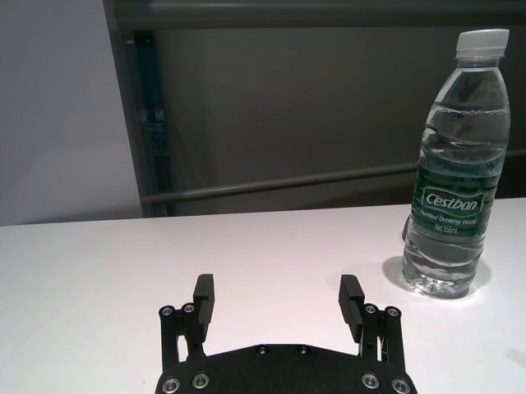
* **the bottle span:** 0.21 m.
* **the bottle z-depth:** 0.24 m.
